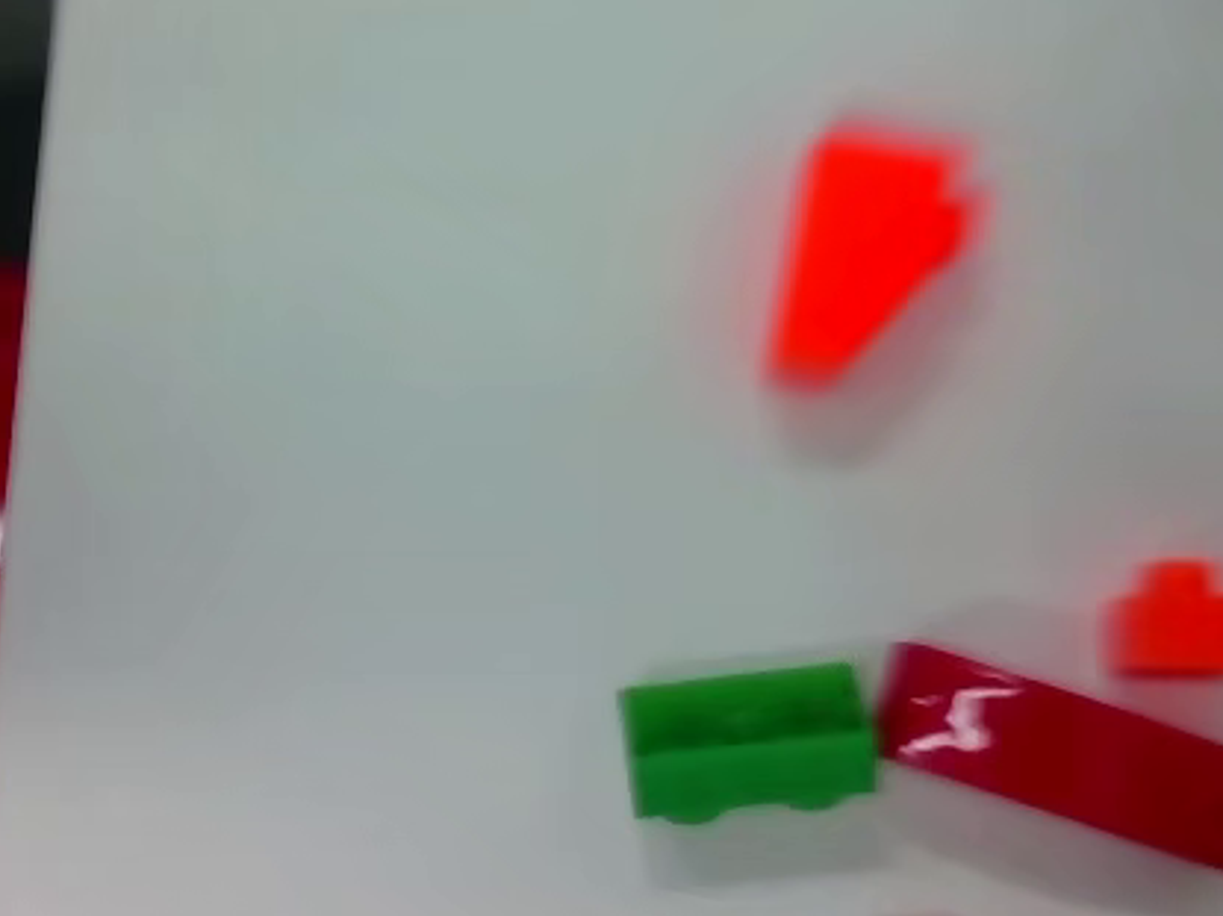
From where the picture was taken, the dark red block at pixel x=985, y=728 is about 0.23 metres away.
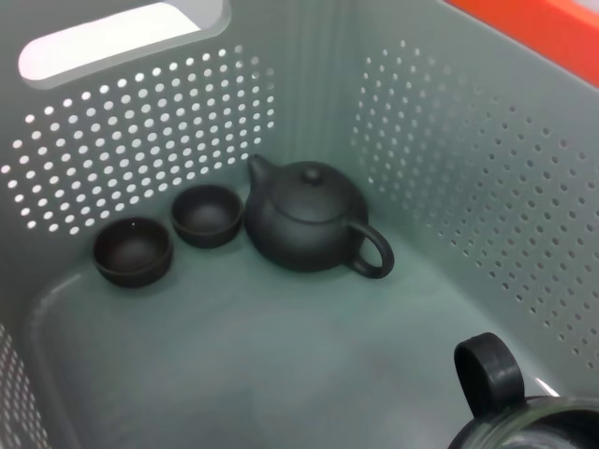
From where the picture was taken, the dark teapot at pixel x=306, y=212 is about 0.36 metres away.
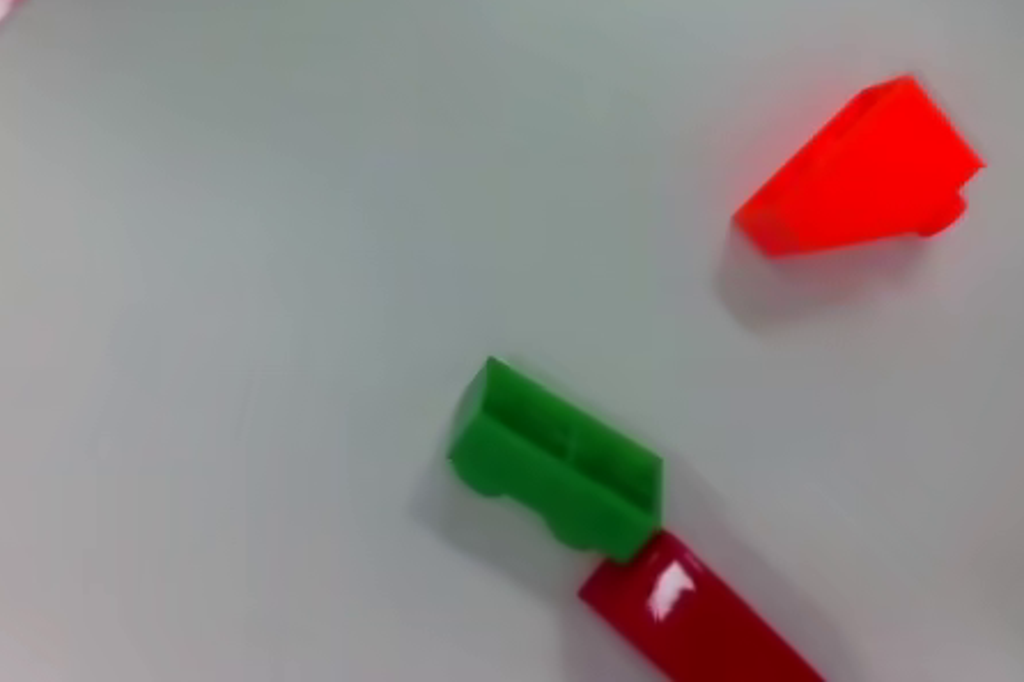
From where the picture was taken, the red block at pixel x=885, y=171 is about 0.22 metres away.
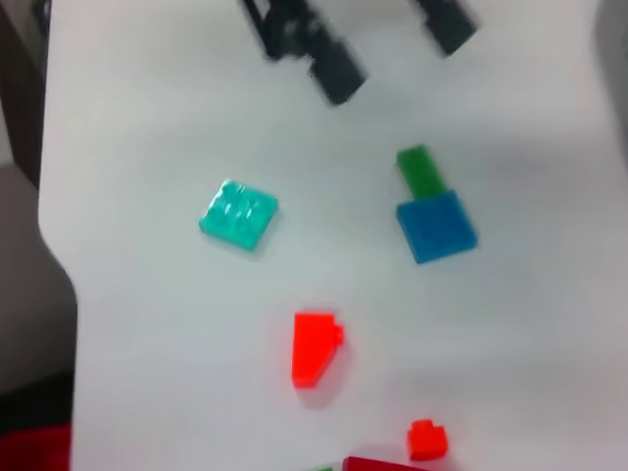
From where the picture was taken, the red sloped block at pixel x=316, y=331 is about 0.31 metres away.
